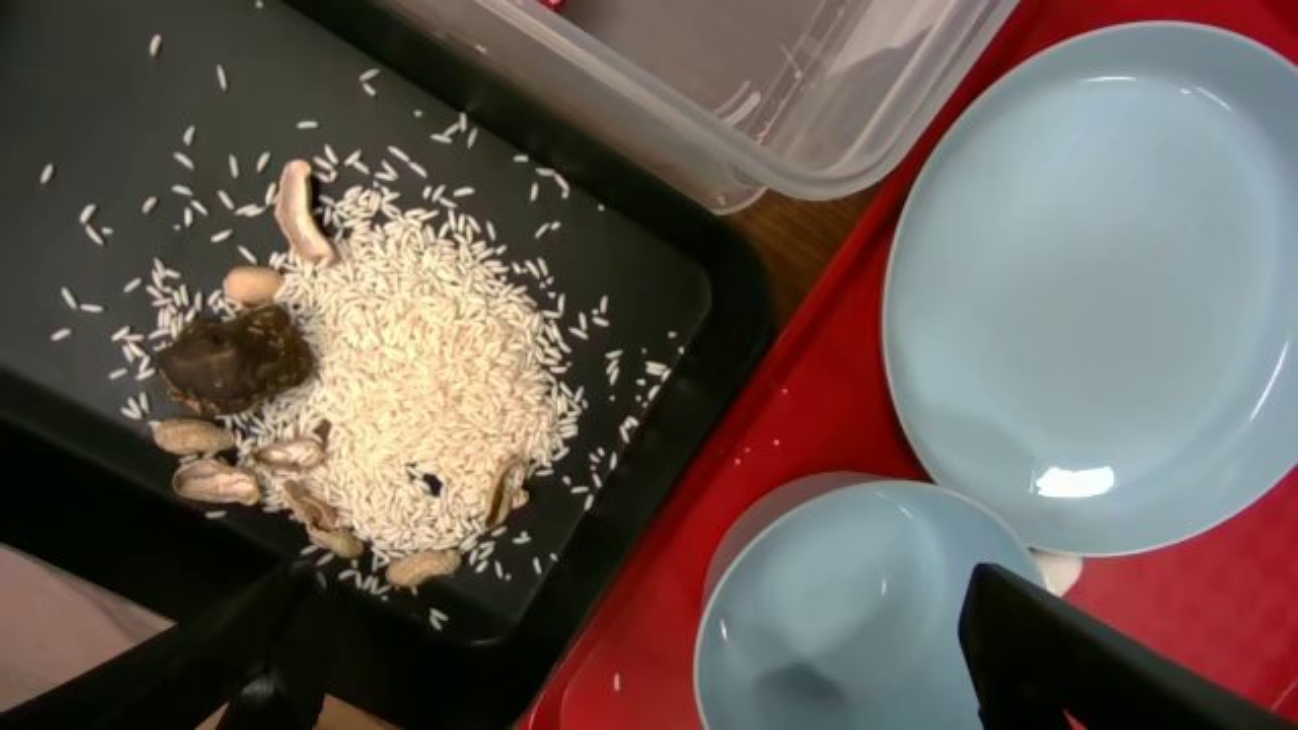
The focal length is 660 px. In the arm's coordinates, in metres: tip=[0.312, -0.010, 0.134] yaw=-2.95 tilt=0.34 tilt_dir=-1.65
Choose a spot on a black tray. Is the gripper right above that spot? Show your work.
Black tray: at (92, 516)
Spot straight below the gripper: (608, 411)
Offset right in the picture ≈ -0.165 m
Offset up in the picture ≈ -0.030 m
Picture right, in the arm's axes = (cos(yaw), sin(yaw)) = (cos(-2.95), sin(-2.95)) = (-0.982, -0.190)
Picture up, in the arm's axes = (-sin(yaw), cos(yaw)) = (0.190, -0.982)
Move = offset right * picture right + offset up * picture up = -0.165 * (-0.982, -0.190) + (-0.030) * (0.190, -0.982) = (0.156, 0.061) m
Target = tip + move = (0.312, -0.010) + (0.156, 0.061) = (0.468, 0.051) m
Distance to move = sqrt(0.156^2 + 0.061^2) = 0.168 m
Lined up (within 0.02 m)? 0.168 >= 0.02, so no
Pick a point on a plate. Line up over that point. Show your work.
Plate: at (1092, 295)
Spot straight below the gripper: (608, 411)
Offset right in the picture ≈ 0.181 m
Offset up in the picture ≈ 0.044 m
Picture right, in the arm's axes = (cos(yaw), sin(yaw)) = (cos(-2.95), sin(-2.95)) = (-0.982, -0.190)
Picture up, in the arm's axes = (-sin(yaw), cos(yaw)) = (0.190, -0.982)
Move = offset right * picture right + offset up * picture up = 0.181 * (-0.982, -0.190) + 0.044 * (0.190, -0.982) = (-0.169, -0.078) m
Target = tip + move = (0.312, -0.010) + (-0.169, -0.078) = (0.143, -0.088) m
Distance to move = sqrt((-0.169)^2 + (-0.078)^2) = 0.186 m
Lined up already (within 0.02 m)? 0.186 >= 0.02, so no
